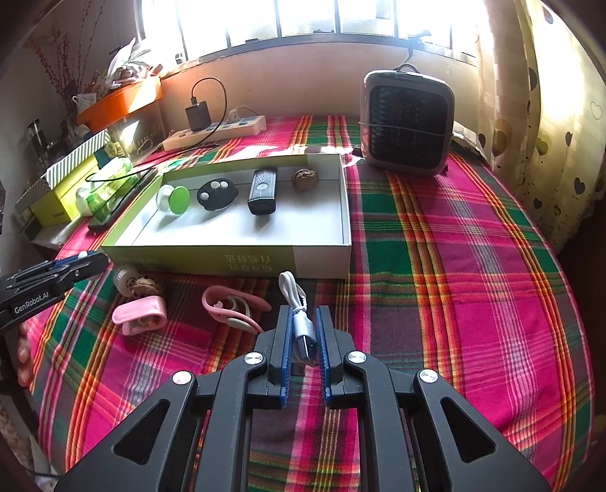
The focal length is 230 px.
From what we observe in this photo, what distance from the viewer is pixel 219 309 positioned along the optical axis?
145 millimetres

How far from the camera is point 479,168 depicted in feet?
0.967

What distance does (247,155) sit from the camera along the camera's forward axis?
13.67 inches

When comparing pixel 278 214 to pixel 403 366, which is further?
pixel 278 214

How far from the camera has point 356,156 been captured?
0.313 metres

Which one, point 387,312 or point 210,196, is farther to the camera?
point 210,196

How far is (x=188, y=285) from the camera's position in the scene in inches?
7.19

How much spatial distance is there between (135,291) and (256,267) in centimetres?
10.5

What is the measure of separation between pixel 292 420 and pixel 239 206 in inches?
8.36

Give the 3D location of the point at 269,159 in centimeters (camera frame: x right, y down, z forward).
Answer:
(-3.8, -11.1, 25.5)

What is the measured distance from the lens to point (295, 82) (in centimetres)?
45.8

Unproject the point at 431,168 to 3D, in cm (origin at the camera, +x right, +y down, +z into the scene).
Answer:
(16.3, -10.7, 24.7)

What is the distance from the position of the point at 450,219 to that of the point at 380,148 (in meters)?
0.121

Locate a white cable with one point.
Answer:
[299, 314]

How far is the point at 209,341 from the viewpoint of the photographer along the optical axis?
148 millimetres

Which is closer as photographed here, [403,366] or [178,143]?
[403,366]

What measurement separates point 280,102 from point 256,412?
617 mm

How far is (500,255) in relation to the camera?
17.0cm
